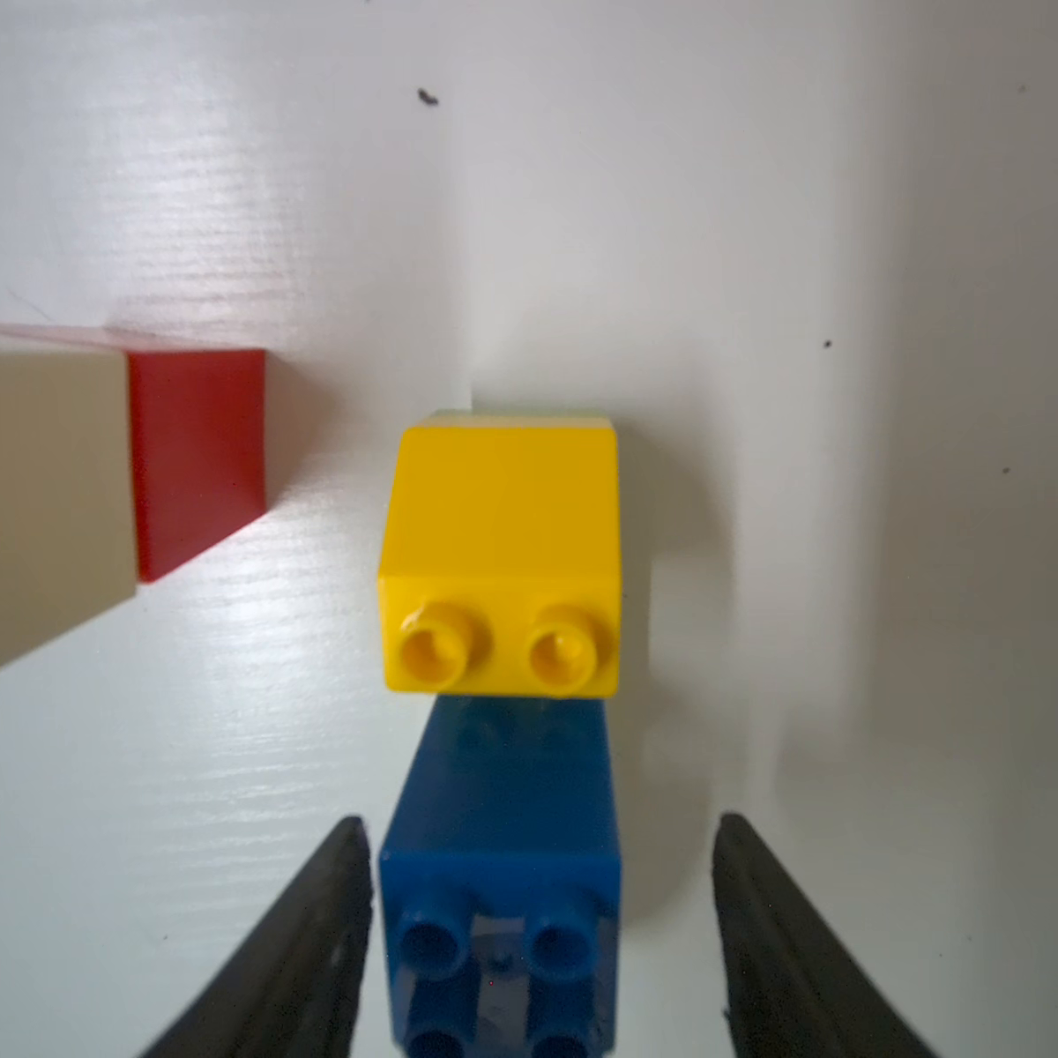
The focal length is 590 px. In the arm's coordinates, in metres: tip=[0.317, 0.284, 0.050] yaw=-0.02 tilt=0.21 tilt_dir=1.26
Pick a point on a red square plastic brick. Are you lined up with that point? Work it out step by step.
Red square plastic brick: at (197, 394)
Spot straight below the gripper: (559, 866)
Gap right in the image: about -0.055 m
Gap up in the image: about 0.068 m
Image right, in the arm's axes = (cos(yaw), sin(yaw)) = (cos(-0.02), sin(-0.02)) = (1.000, -0.020)
Image up, in the arm's axes = (-sin(yaw), cos(yaw)) = (0.020, 1.000)
Move = gap right * image right + gap up * image up = -0.055 * (1.000, -0.020) + 0.068 * (0.020, 1.000) = (-0.054, 0.069) m
Goal = tip + move = (0.317, 0.284) + (-0.054, 0.069) = (0.263, 0.353) m
Distance to move = sqrt((-0.054)^2 + 0.069^2) = 0.088 m
Lined up (within 0.02 m)? 0.088 >= 0.02, so no
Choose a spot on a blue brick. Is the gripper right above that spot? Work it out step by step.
Blue brick: at (502, 865)
Spot straight below the gripper: (559, 866)
Gap right in the image: about -0.008 m
Gap up in the image: about 0.019 m
Image right, in the arm's axes = (cos(yaw), sin(yaw)) = (cos(-0.02), sin(-0.02)) = (1.000, -0.020)
Image up, in the arm's axes = (-sin(yaw), cos(yaw)) = (0.020, 1.000)
Move = gap right * image right + gap up * image up = -0.008 * (1.000, -0.020) + 0.019 * (0.020, 1.000) = (-0.008, 0.019) m
Goal = tip + move = (0.317, 0.284) + (-0.008, 0.019) = (0.309, 0.303) m
Distance to move = sqrt((-0.008)^2 + 0.019^2) = 0.021 m
Lined up (within 0.02 m)? 0.021 >= 0.02, so no
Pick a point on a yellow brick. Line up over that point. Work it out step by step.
Yellow brick: at (502, 556)
Spot straight below the gripper: (559, 866)
Gap right in the image: about -0.008 m
Gap up in the image: about 0.050 m
Image right, in the arm's axes = (cos(yaw), sin(yaw)) = (cos(-0.02), sin(-0.02)) = (1.000, -0.020)
Image up, in the arm's axes = (-sin(yaw), cos(yaw)) = (0.020, 1.000)
Move = gap right * image right + gap up * image up = -0.008 * (1.000, -0.020) + 0.050 * (0.020, 1.000) = (-0.007, 0.050) m
Goal = tip + move = (0.317, 0.284) + (-0.007, 0.050) = (0.310, 0.334) m
Distance to move = sqrt((-0.007)^2 + 0.050^2) = 0.050 m
Lined up before the move (within 0.02 m)? 0.050 >= 0.02, so no
